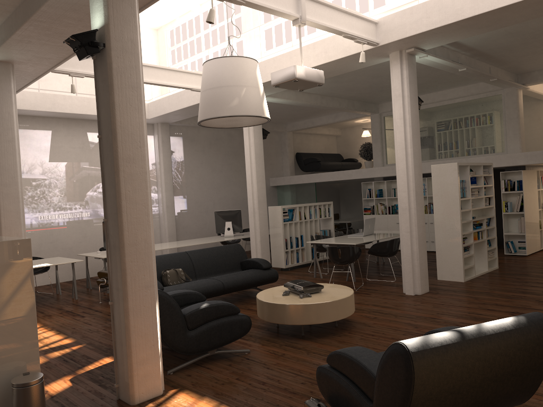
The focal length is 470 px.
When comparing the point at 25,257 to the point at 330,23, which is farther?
the point at 330,23

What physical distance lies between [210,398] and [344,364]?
6.33 ft

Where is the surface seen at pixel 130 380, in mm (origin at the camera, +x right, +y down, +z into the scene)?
(-1554, 1952, 5190)

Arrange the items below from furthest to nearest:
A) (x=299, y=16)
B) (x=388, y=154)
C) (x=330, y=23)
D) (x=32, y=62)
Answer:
(x=388, y=154), (x=32, y=62), (x=330, y=23), (x=299, y=16)

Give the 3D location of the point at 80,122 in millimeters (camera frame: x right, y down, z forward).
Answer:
(-6013, -2560, 14792)

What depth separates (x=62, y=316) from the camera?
32.0 feet

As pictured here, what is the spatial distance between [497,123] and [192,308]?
12.2m

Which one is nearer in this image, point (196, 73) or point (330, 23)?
point (330, 23)

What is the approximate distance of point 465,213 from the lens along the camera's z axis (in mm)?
11117

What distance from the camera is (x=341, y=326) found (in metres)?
7.75

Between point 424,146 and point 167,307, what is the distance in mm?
12730

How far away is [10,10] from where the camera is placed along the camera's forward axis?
725 centimetres

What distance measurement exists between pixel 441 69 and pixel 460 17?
347cm

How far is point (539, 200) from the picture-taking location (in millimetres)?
14586

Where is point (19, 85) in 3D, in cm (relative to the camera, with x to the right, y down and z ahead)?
(-557, -261, 1039)

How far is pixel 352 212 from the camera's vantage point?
23.3m

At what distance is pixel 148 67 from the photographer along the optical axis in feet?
36.1

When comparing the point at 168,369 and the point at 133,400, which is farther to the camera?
the point at 168,369

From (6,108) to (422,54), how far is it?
8.19m

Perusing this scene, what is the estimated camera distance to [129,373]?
5.19 meters

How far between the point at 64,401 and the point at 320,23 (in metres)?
6.64

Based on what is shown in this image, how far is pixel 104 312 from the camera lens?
980 centimetres

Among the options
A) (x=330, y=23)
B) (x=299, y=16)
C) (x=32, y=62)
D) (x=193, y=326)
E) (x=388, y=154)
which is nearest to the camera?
(x=193, y=326)
